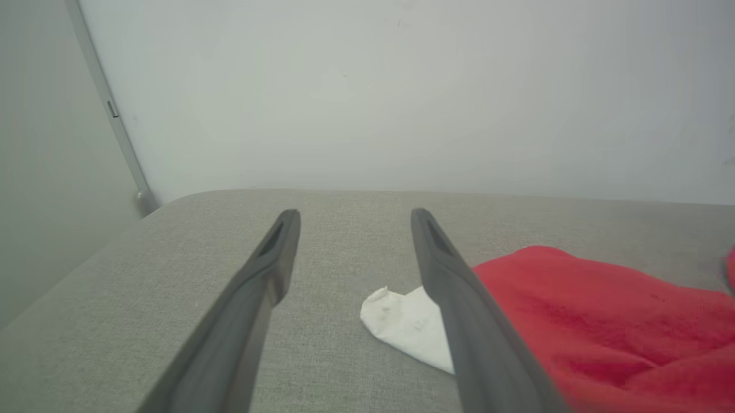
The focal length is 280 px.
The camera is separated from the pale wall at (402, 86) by 57 centimetres.
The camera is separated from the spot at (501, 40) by 52 centimetres.
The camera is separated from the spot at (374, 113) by 60 centimetres.
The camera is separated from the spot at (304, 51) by 55 centimetres.
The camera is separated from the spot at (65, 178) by 52 centimetres.
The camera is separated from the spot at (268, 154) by 66 centimetres.
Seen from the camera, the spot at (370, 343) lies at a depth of 22 centimetres.
